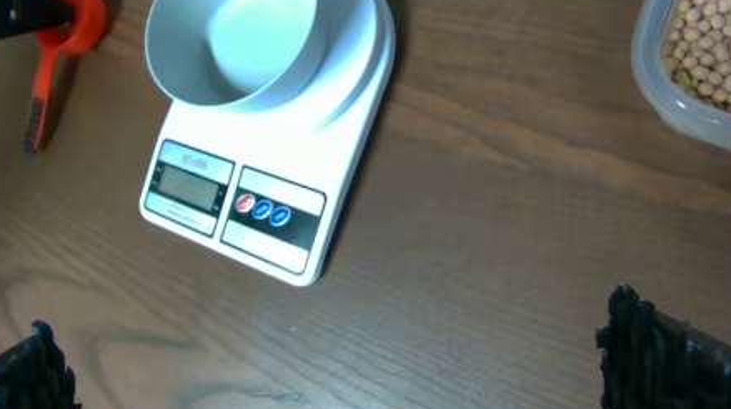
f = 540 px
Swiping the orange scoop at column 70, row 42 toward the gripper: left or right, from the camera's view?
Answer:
right
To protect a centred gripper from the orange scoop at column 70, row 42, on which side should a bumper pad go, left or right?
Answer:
left
